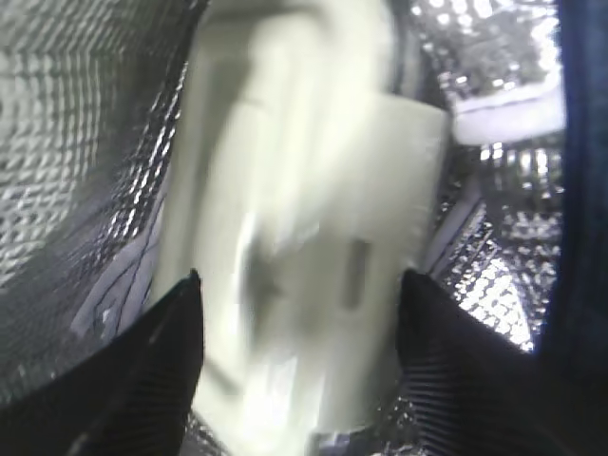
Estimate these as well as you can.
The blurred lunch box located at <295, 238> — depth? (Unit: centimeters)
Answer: About 11.6cm
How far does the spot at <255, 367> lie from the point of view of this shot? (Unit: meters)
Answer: About 0.120m
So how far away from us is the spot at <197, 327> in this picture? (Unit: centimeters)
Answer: About 11.1cm
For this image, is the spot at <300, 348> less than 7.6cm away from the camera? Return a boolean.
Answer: False
